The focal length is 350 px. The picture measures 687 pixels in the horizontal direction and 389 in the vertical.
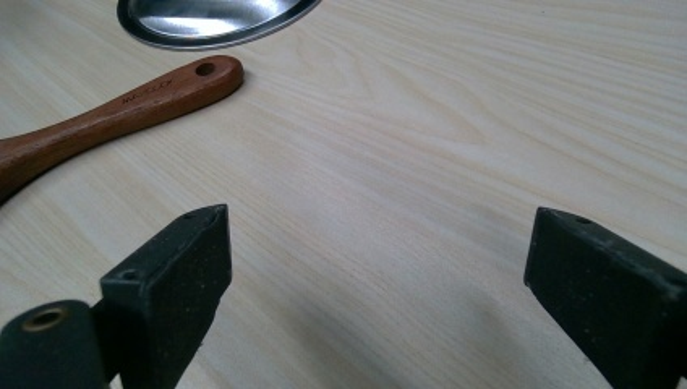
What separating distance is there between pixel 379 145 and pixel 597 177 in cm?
8.7

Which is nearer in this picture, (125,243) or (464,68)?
(125,243)

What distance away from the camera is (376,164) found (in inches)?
5.94

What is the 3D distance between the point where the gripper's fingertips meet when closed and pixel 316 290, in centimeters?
3.4

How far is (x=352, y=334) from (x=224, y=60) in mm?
144

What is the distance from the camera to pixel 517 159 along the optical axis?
14.6 cm

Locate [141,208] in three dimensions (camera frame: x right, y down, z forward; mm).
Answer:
(-85, 6, 149)

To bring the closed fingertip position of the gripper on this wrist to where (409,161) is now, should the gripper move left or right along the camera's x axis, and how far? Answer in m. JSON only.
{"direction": "right", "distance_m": 0.019}

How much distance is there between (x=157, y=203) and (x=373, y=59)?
0.13 metres

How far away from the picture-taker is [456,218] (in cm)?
13.4

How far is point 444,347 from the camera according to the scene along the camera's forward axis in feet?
0.36

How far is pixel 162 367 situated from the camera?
61 millimetres

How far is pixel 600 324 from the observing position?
68 mm

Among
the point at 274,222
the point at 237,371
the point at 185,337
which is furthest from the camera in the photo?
the point at 274,222

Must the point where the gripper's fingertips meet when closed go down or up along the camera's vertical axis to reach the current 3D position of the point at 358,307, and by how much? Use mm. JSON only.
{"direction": "down", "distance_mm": 32}

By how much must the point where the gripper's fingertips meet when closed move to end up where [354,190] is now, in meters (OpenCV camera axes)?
(-0.004, -0.008, 0.032)

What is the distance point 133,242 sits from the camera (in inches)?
5.50

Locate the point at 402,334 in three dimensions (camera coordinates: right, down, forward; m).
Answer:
(0.019, 0.045, 0.113)

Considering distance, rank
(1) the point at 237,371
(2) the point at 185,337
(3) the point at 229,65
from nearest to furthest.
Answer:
1. (2) the point at 185,337
2. (1) the point at 237,371
3. (3) the point at 229,65

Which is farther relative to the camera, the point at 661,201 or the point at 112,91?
the point at 112,91

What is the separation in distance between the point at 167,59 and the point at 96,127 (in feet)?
0.21

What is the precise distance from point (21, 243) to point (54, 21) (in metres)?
0.18

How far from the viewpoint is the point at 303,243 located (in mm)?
133

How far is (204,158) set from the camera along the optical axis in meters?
0.16

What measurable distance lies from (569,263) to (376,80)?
0.13 metres

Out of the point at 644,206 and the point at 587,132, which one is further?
the point at 587,132

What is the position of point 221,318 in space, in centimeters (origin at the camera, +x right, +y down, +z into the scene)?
(-4.2, 4.3, 12.1)
